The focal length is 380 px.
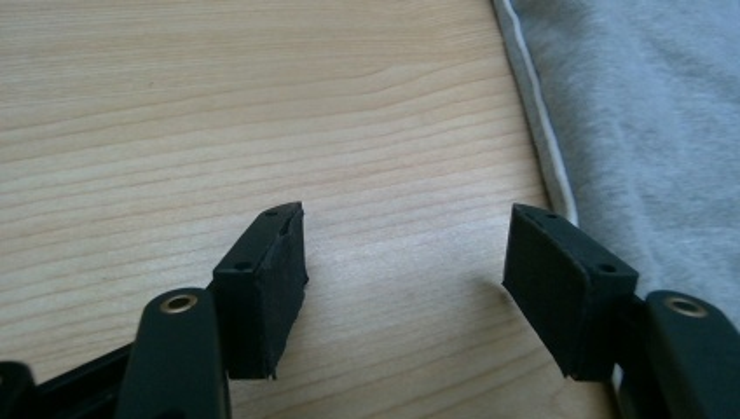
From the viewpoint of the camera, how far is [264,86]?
145 mm

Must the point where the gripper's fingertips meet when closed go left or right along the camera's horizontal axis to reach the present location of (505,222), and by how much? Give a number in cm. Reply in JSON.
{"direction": "right", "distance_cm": 3.3}

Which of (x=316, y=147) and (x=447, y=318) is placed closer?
(x=447, y=318)

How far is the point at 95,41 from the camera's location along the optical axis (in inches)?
6.04

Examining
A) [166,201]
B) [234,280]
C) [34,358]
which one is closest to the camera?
[234,280]

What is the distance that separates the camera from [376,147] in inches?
5.22

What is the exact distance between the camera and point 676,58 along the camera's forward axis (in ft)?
0.505

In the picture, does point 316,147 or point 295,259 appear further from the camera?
point 316,147

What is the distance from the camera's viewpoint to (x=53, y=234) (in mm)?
109

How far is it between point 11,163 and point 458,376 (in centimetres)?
15.1

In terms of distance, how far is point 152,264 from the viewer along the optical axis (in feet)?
0.349

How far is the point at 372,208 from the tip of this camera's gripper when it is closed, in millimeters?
13

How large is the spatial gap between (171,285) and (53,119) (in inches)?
3.21

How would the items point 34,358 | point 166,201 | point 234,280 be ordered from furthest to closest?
point 166,201
point 34,358
point 234,280

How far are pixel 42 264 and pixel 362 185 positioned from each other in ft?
0.307

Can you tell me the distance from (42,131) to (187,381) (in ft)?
0.419

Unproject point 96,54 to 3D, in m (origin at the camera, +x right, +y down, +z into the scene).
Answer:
(-0.108, -0.061, 0.149)

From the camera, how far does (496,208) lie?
12.3 centimetres

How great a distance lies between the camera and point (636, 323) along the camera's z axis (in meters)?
0.063

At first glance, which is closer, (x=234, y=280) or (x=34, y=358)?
(x=234, y=280)

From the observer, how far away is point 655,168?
0.406 feet

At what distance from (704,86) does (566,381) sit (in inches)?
5.38

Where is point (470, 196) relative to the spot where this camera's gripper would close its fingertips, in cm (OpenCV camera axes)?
(2.3, -1.2, 1.1)

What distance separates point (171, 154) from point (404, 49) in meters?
0.101

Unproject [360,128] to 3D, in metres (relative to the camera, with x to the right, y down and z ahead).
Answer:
(-0.004, -0.029, 0.137)

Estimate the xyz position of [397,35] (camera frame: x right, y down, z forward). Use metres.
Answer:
(0.012, -0.077, 0.166)

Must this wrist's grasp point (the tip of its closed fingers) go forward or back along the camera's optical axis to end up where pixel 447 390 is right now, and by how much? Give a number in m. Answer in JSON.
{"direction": "back", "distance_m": 0.020}
